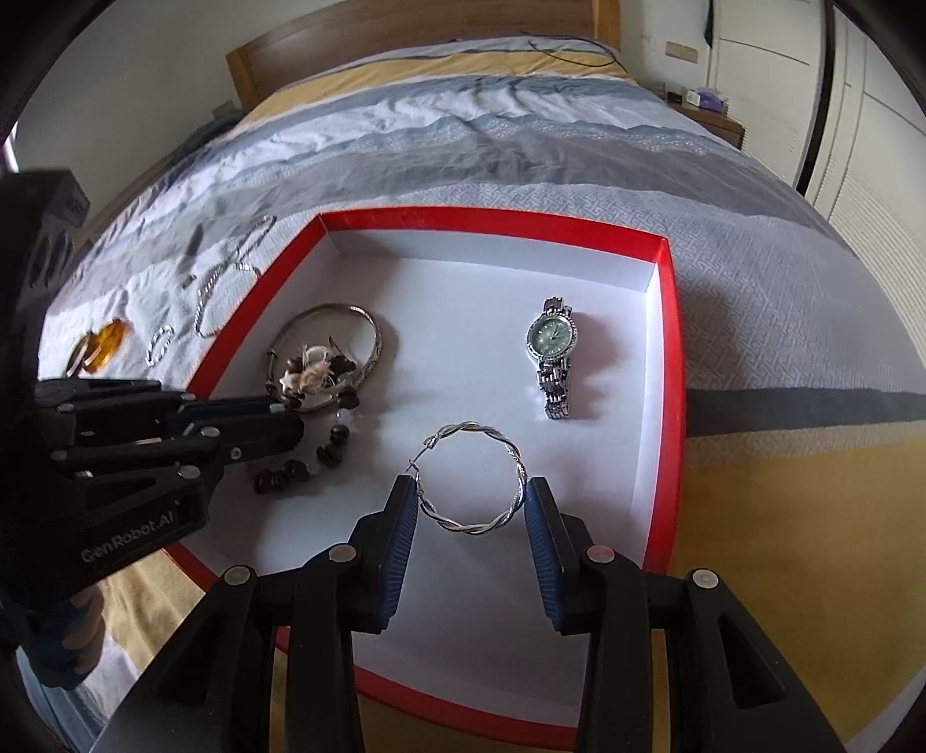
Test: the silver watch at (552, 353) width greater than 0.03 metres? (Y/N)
N

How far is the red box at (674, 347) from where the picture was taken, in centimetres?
That's 11.5 centimetres.

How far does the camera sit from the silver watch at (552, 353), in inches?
The silver watch at (552, 353) sits about 5.9 inches away.

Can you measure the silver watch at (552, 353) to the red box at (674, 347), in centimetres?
Somewhere around 5.3 centimetres.

